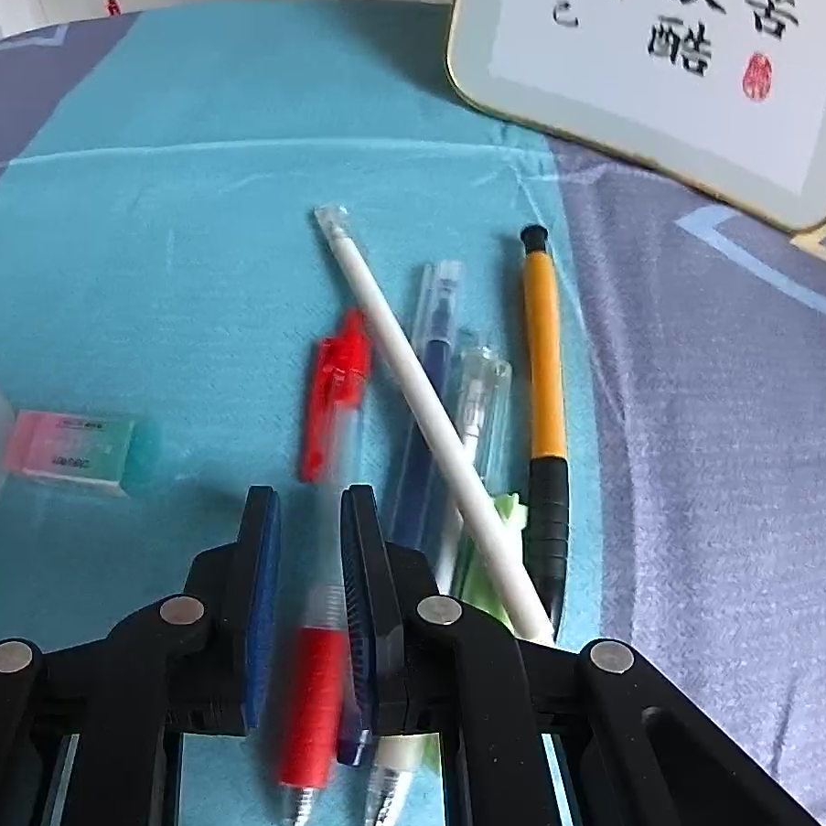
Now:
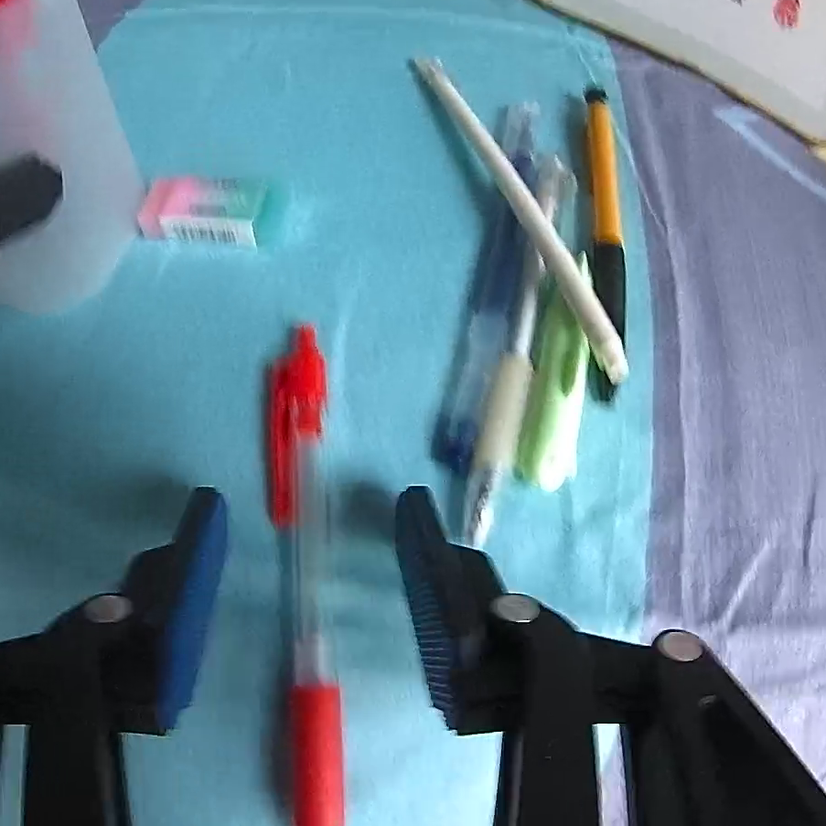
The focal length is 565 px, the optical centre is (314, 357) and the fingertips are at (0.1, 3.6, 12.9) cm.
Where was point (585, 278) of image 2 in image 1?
[515, 524]
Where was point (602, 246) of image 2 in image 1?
[540, 461]
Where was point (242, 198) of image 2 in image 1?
[107, 443]
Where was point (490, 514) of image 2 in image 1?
[396, 811]
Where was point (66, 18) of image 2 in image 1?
out of view
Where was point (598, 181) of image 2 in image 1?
[537, 363]
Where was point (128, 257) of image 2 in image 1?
[3, 502]
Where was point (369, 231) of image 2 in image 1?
[258, 470]
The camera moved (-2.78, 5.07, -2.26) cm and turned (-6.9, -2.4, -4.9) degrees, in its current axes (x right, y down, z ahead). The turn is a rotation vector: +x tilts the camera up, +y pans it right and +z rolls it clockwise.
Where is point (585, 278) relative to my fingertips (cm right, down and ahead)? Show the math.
Same point in image 1: (515, 524)
Lens distortion: too large to triangulate
Depth by eye ≈ 14.7 cm
Right of the camera ≈ 7.8 cm
Down from the camera ≈ -2.3 cm
From the fingertips = (right, down, depth) − fingertips = (7.8, -2.3, 14.7) − (0.1, 3.6, 12.9) = (7.7, -5.9, 1.8) cm
Between the fingers? no
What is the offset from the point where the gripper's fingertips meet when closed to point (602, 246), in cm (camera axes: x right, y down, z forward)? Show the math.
Same point in image 1: (540, 461)
Lens distortion: too large to triangulate
Depth by eye ≈ 15.2 cm
Right of the camera ≈ 8.7 cm
Down from the camera ≈ -3.4 cm
From the fingertips = (right, down, depth) − fingertips = (8.7, -3.4, 15.2) − (0.1, 3.6, 12.9) = (8.6, -7.0, 2.3) cm
Between the fingers? no
